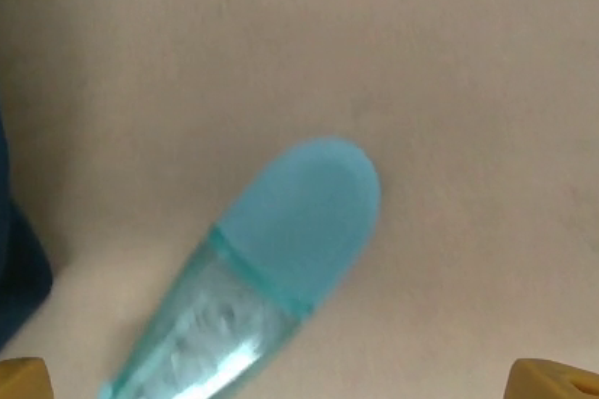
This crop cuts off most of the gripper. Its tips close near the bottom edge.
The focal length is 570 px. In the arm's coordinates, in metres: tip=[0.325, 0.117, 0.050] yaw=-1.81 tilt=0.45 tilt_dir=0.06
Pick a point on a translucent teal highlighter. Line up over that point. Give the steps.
Translucent teal highlighter: at (247, 286)
Where the gripper would land: (295, 340)
Error right in the image ≈ -0.010 m
Error up in the image ≈ 0.011 m
Image right, in the arm's axes = (cos(yaw), sin(yaw)) = (cos(-1.81), sin(-1.81)) = (-0.237, -0.972)
Image up, in the arm's axes = (-sin(yaw), cos(yaw)) = (0.972, -0.237)
Move = error right × image right + error up × image up = -0.010 × (-0.237, -0.972) + 0.011 × (0.972, -0.237) = (0.013, 0.007) m
Target = tip + move = (0.325, 0.117) + (0.013, 0.007) = (0.338, 0.124) m
Distance to move = √(0.013² + 0.007²) = 0.015 m
Lined up before the move (within 0.02 m)? 0.015 < 0.02, so yes
